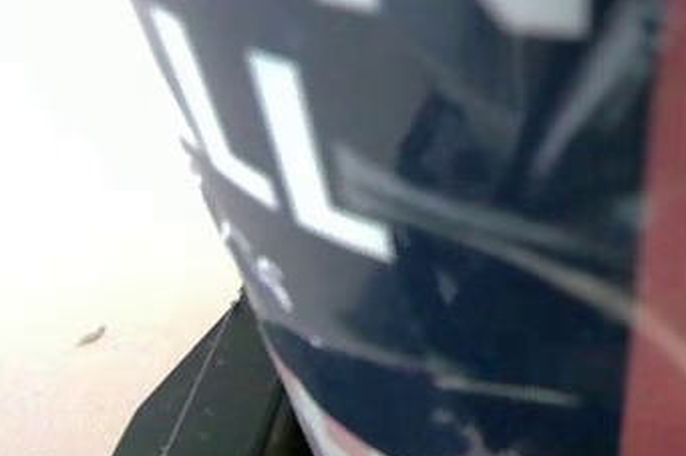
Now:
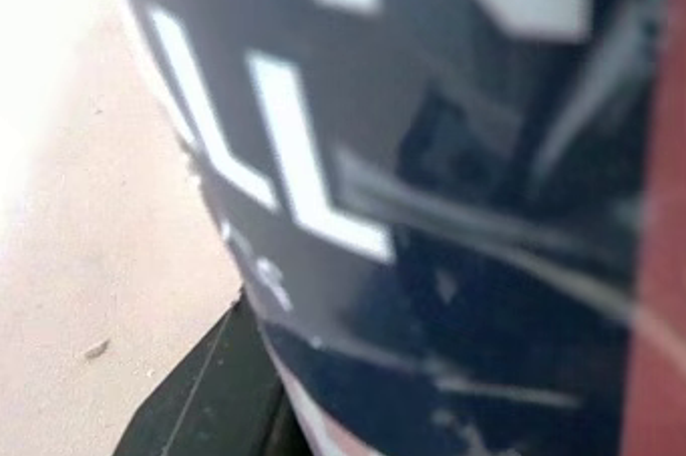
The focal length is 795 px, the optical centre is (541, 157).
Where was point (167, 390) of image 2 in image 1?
on the gripper
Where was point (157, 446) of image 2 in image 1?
on the gripper
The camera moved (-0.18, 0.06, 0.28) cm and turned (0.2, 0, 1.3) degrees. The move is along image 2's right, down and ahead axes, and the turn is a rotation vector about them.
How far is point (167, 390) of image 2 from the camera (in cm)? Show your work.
Same point in image 1: it moves with the camera, so can't triangulate
Estimated depth ≈ 6.7 cm
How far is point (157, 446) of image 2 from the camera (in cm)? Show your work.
Same point in image 1: it moves with the camera, so can't triangulate
Estimated depth ≈ 6.2 cm
